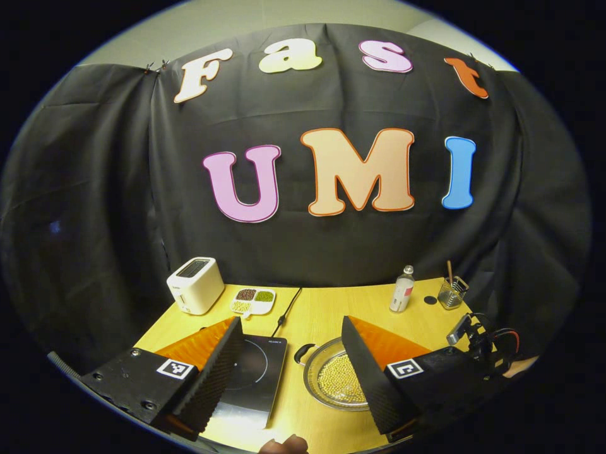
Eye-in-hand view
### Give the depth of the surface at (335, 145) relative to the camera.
Around 552 millimetres.

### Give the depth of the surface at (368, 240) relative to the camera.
Around 662 millimetres.

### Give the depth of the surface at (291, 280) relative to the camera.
Around 760 millimetres.

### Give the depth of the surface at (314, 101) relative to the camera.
Around 510 millimetres.

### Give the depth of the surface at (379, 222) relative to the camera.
Around 633 millimetres.

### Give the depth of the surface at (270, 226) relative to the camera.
Around 682 millimetres.

